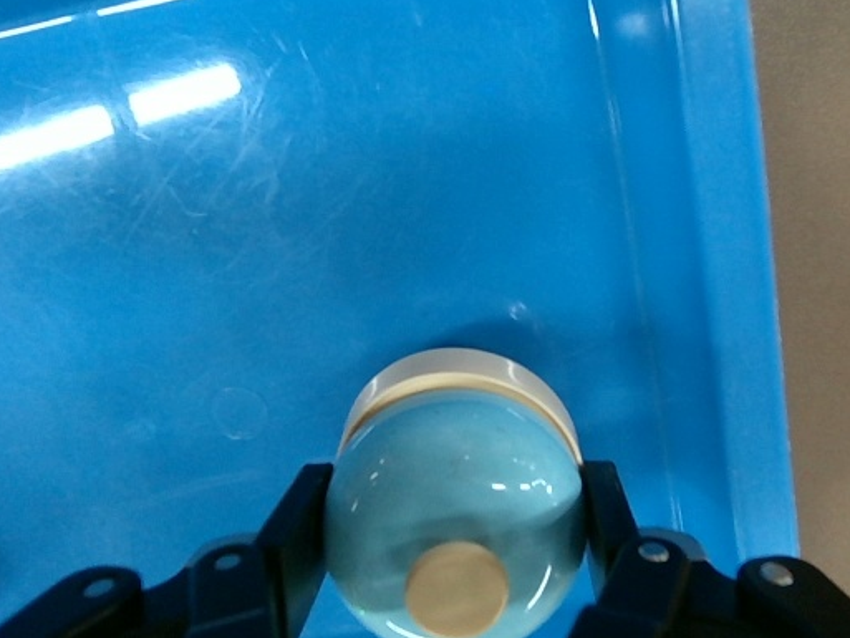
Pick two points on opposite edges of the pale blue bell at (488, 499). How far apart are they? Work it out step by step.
Actual span ≈ 5.3 cm
Endpoints: (327, 499), (582, 499)
Apparent span = 582 - 327 = 255 px
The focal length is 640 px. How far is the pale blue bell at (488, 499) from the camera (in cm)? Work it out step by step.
Distance = focal length · actual span / apparent span = 640 · 5.3 / 255 = 13.3 cm
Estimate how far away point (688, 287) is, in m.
0.140
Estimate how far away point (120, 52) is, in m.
0.150
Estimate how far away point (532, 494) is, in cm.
12.7
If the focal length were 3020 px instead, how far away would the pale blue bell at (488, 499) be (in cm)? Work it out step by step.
Distance = focal length · actual span / apparent span = 3020 · 5.3 / 255 = 62.8 cm
